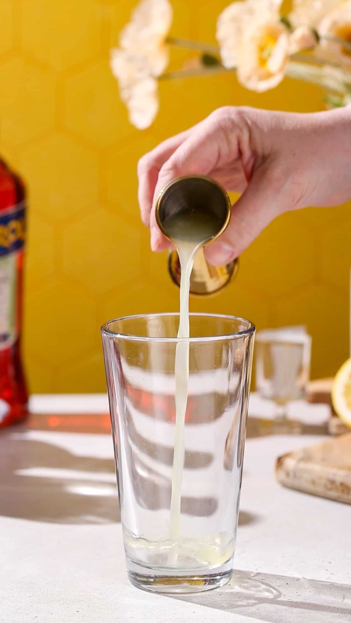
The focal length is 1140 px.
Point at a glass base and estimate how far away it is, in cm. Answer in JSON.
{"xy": [178, 579], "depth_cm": 63.5}
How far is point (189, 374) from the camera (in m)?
0.624
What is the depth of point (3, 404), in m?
1.045
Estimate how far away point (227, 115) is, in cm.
78.4
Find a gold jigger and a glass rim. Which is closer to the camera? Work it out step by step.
Gold jigger: at (209, 202), depth ≈ 71.3 cm
Glass rim: at (179, 340), depth ≈ 61.7 cm
Comparison: 61.7 < 71.3
Answer: glass rim
